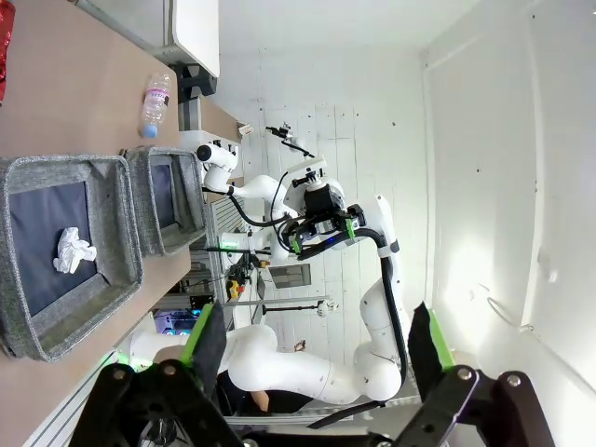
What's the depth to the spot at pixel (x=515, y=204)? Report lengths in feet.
6.2
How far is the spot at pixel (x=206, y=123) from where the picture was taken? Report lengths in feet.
5.9
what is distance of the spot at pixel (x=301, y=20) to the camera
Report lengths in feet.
8.0
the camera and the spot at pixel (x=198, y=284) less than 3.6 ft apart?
No.
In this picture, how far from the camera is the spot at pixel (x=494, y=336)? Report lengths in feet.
7.2
